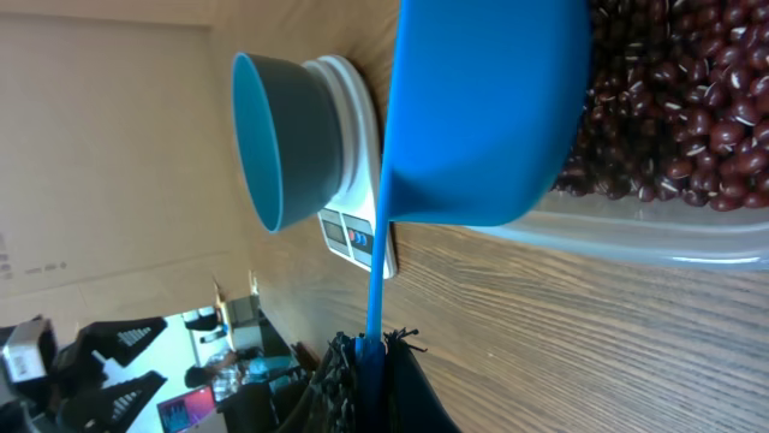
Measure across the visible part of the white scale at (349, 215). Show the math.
True size ≈ 21.5 cm
Opposite edges: (336, 55), (358, 265)
Apparent size = √((358 − 336)² + (265 − 55)²) = 211 px
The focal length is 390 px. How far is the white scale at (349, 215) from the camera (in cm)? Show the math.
Distance from the camera = focal length × true size ÷ apparent size = 390 × 21.5 ÷ 211 = 39.7 cm
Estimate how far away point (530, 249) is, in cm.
23.7
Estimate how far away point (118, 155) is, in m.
0.986
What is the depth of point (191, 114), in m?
1.061
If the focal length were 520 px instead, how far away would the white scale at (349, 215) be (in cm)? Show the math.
Distance from the camera = focal length × true size ÷ apparent size = 520 × 21.5 ÷ 211 = 53.0 cm
